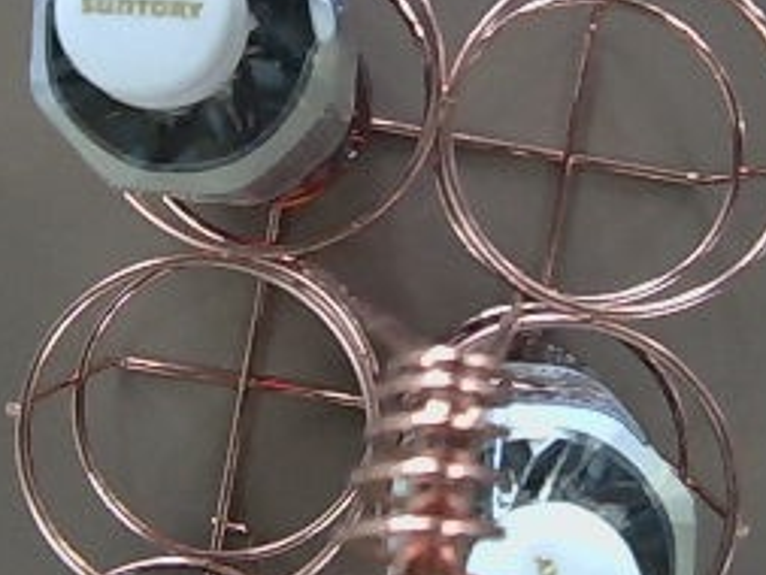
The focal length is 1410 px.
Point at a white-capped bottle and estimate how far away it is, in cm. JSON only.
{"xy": [195, 59], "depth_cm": 29.4}
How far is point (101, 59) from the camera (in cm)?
29.5
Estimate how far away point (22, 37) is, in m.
0.476
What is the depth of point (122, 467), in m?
0.477
